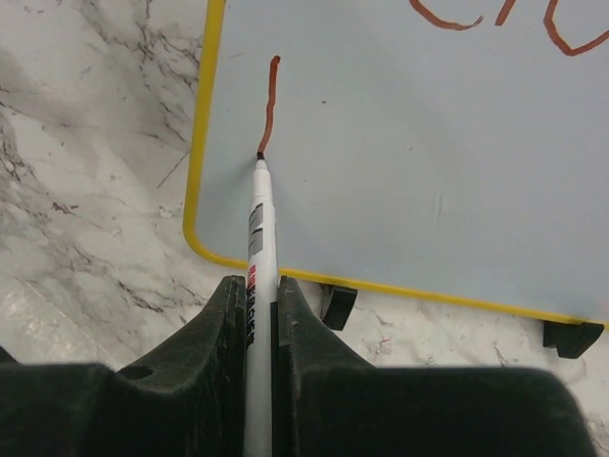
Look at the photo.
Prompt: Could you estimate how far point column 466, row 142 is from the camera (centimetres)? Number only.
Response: 19.6

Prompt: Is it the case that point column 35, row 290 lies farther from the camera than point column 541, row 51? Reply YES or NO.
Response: YES.

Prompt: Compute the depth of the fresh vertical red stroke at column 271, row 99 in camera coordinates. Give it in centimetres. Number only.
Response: 18.0

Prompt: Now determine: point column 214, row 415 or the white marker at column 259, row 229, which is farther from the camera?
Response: white marker at column 259, row 229

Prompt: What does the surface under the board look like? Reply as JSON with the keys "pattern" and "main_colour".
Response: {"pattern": "marbled", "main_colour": "white"}

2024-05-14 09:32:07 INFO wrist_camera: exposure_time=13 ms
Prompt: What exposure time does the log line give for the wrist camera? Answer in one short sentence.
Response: The log line gives an exposure time of 13 ms.

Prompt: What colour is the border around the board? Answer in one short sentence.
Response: The border around the board is yellow.

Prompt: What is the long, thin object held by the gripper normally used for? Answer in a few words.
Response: Writing or drawing

